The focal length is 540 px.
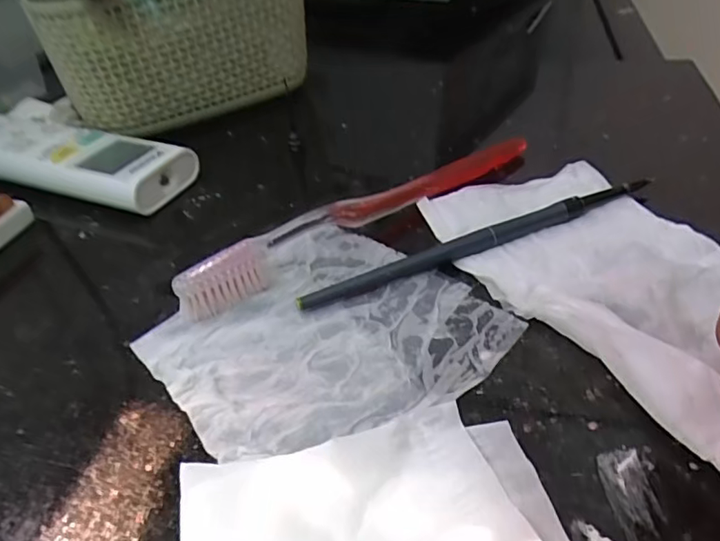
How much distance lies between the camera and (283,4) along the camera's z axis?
33.6 centimetres

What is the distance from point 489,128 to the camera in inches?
32.67

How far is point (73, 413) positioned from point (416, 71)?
536mm

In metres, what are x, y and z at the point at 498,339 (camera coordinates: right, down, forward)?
(0.048, 0.024, 0.188)

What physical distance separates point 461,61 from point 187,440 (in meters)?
0.57

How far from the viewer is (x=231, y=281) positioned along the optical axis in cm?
20.5

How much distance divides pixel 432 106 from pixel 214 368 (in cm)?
59.7

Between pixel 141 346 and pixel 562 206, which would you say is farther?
pixel 562 206

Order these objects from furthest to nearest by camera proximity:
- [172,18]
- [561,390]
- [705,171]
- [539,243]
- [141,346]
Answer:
[172,18] > [705,171] > [539,243] > [141,346] > [561,390]

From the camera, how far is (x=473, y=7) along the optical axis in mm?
588

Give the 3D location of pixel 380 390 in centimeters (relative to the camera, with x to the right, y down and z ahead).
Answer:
(0.7, 3.9, 17.5)

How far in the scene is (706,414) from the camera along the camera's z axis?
147 millimetres

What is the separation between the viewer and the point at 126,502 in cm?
15.3

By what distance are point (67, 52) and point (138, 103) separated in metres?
0.04

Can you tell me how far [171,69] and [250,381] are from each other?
222mm

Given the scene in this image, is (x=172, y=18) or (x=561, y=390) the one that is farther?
(x=172, y=18)

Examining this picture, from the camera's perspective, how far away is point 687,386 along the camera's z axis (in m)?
0.15

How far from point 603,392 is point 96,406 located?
0.538ft

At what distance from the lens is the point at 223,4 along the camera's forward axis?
31.5 centimetres

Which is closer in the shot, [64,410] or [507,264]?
[64,410]

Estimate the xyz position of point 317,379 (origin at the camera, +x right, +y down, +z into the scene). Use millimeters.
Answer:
(-14, 37, 181)

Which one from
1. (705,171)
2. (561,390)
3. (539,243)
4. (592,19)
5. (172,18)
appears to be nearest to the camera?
(561,390)

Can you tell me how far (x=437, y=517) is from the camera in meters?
0.14
